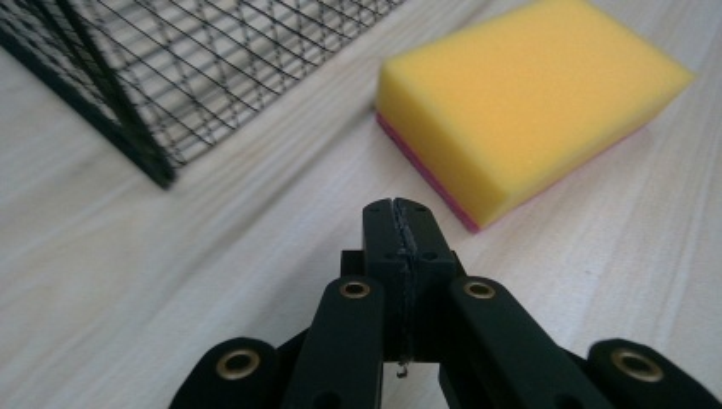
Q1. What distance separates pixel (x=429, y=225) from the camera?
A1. Approx. 0.090 m.

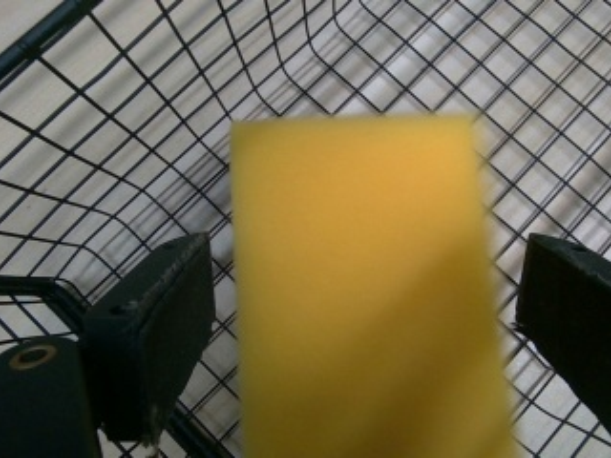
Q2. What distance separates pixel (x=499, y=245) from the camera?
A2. Approx. 0.139 m.

